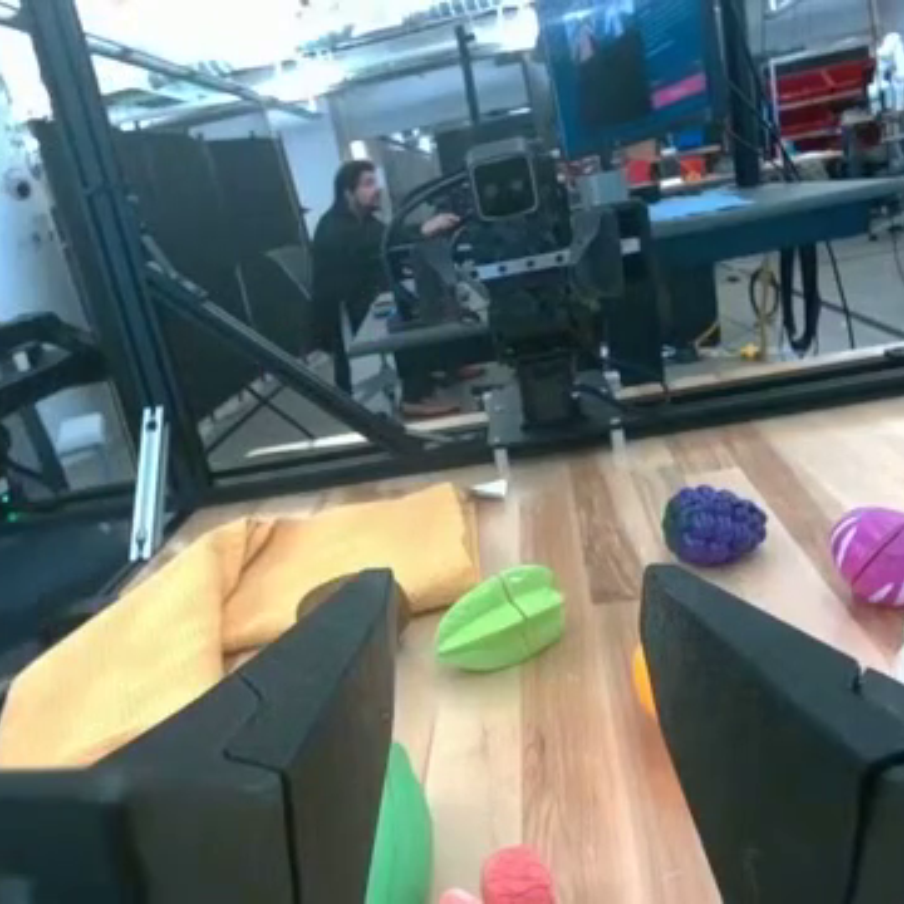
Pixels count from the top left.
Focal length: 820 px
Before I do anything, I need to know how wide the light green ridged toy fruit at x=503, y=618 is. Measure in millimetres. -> Best guess: 46 millimetres.
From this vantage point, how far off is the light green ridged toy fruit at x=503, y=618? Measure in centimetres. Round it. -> I'd estimate 43 centimetres.
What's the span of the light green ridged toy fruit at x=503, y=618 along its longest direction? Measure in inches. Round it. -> Around 3 inches long.
